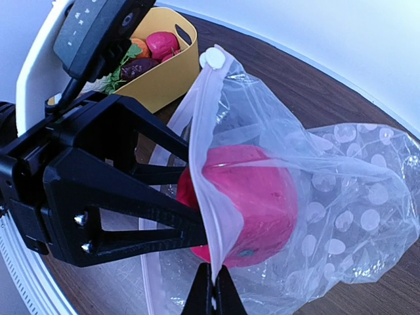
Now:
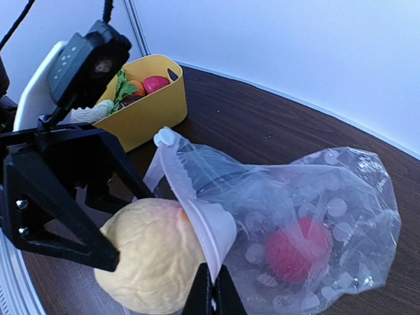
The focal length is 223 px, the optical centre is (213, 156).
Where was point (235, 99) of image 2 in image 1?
[253, 61]
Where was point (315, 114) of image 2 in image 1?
[340, 88]
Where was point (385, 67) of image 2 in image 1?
out of view
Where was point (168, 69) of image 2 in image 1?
[176, 26]
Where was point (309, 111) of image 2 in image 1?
[333, 83]
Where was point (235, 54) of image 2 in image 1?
[253, 7]
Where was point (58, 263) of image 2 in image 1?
hidden
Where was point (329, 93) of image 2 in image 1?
[356, 67]
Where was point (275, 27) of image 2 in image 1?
out of view
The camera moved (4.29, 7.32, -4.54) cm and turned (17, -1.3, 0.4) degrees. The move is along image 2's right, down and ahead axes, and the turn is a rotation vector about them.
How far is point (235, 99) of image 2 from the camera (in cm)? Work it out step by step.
In image 1: (253, 61)
Lens distortion: too large to triangulate
Depth by eye ≈ 54.3 cm
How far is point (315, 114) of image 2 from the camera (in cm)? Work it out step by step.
In image 1: (340, 88)
Lens distortion: too large to triangulate
Depth by eye ≈ 47.0 cm
